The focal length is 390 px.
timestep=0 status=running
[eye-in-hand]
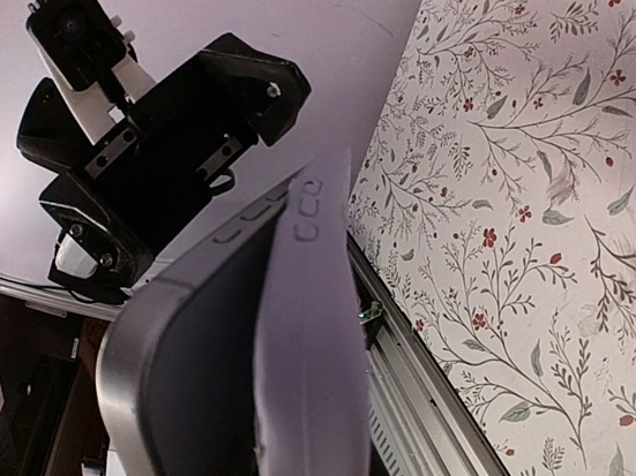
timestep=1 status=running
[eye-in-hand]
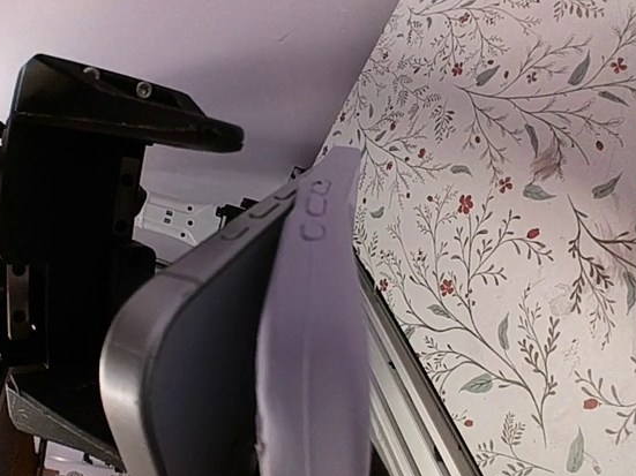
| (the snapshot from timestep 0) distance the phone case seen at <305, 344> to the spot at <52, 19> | 185 mm. |
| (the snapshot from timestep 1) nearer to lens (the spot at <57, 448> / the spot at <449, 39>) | The spot at <449, 39>. |
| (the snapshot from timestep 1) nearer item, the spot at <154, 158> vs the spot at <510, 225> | The spot at <510, 225>. |
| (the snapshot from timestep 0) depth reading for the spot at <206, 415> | 61 mm. |
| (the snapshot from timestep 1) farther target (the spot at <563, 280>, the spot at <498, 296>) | The spot at <498, 296>. |
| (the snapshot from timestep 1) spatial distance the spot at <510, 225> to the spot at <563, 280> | 69 mm. |
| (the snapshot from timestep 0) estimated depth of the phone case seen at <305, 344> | 56 mm. |
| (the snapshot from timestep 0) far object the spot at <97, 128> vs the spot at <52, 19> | The spot at <97, 128>. |
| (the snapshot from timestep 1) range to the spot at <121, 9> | 494 mm. |
